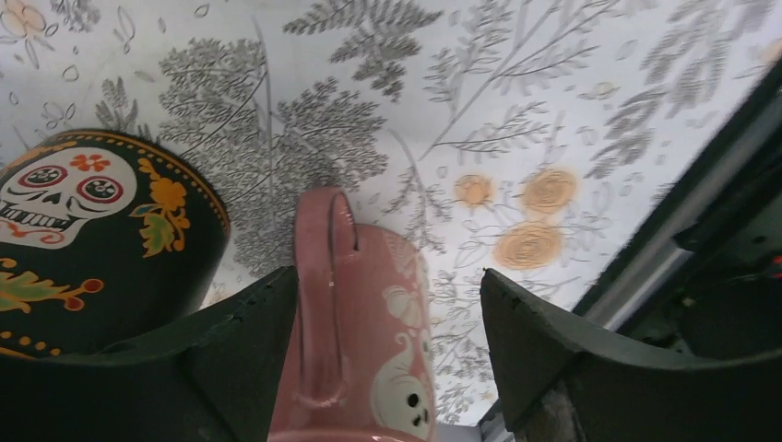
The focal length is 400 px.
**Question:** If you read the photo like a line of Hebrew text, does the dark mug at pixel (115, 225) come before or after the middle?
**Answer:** After.

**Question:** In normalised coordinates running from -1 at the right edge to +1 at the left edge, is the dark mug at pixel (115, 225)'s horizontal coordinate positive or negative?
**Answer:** Positive.

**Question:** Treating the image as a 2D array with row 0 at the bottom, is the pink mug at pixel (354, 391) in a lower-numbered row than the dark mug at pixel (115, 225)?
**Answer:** Yes.

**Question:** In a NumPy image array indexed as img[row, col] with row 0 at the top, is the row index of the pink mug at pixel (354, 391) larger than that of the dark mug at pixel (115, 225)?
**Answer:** Yes.

